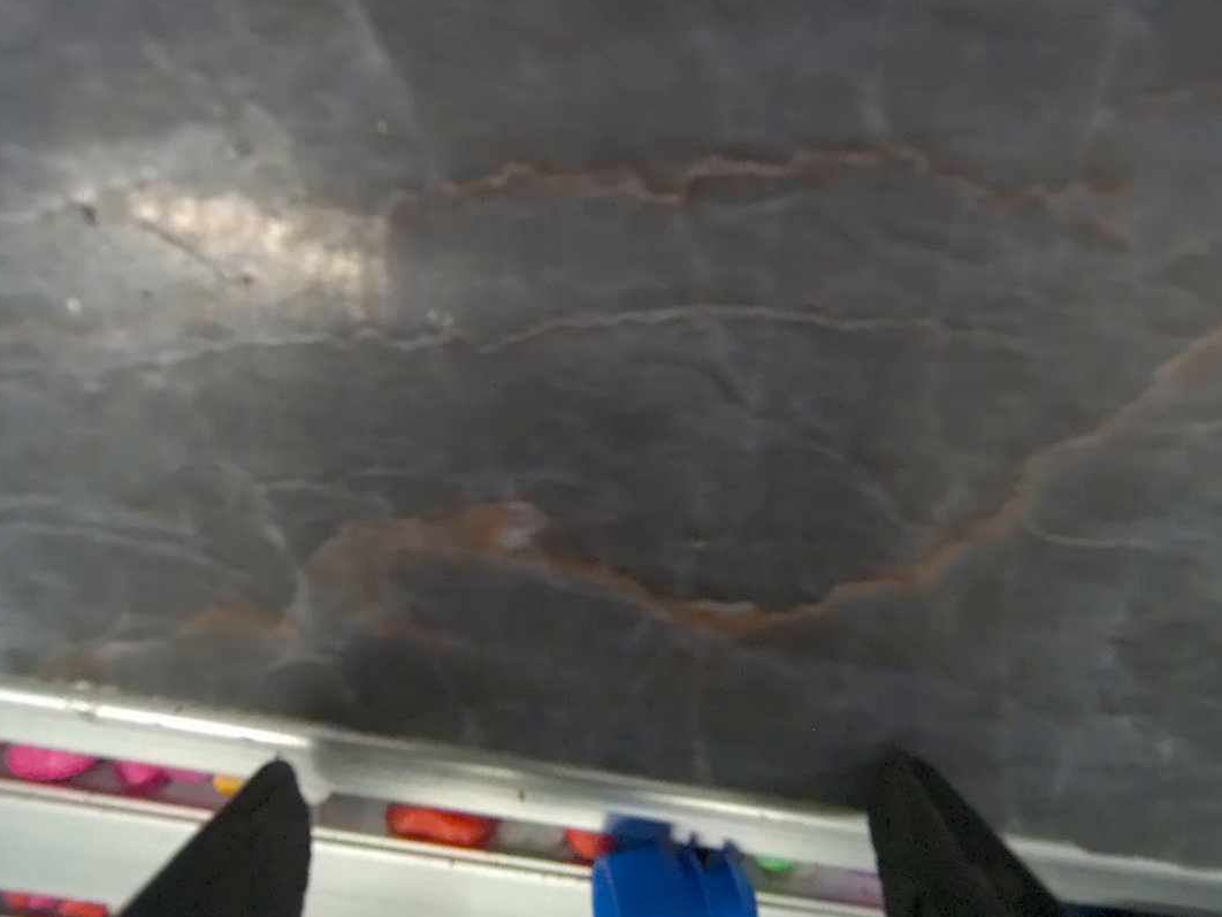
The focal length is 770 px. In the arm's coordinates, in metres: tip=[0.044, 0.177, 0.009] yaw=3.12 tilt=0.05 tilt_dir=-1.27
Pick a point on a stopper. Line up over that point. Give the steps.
Stopper: pixel (673, 906)
Where the gripper would land: (592, 784)
Offset right in the image ≈ 0.010 m
Offset up in the image ≈ -0.011 m
Image right, in the arm's axes = (cos(yaw), sin(yaw)) = (cos(3.12), sin(3.12)) = (-1.000, 0.022)
Image up, in the arm's axes = (-sin(yaw), cos(yaw)) = (-0.022, -1.000)
Move = offset right * image right + offset up * image up = 0.010 * (-1.000, 0.022) + (-0.011) * (-0.022, -1.000) = (-0.010, 0.011) m
New position = tip + move = (0.044, 0.177) + (-0.010, 0.011) = (0.034, 0.188) m
Distance to move = sqrt((-0.010)^2 + 0.011^2) = 0.015 m
Lined up to begin with (within 0.02 m)? 0.015 < 0.02, so yes
